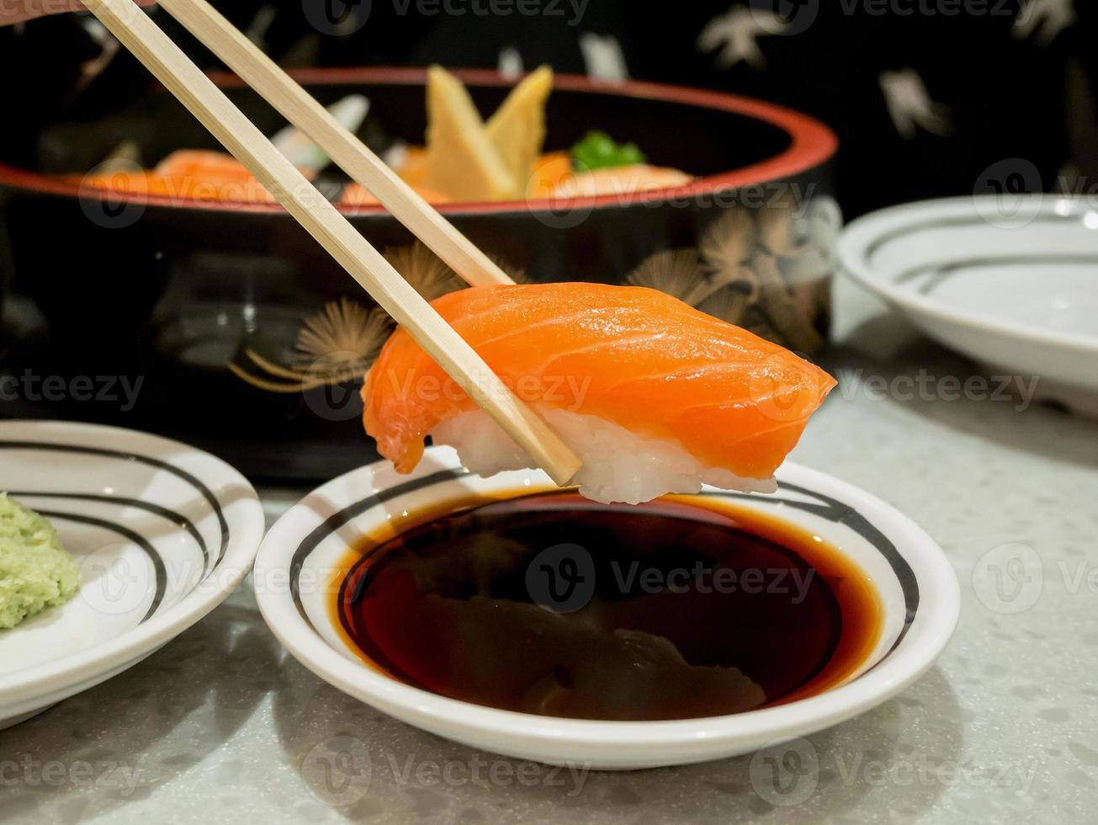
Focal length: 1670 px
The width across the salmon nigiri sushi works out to 31 millimetres.
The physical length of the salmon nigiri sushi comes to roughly 66 millimetres.
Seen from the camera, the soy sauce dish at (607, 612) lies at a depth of 259 millimetres.
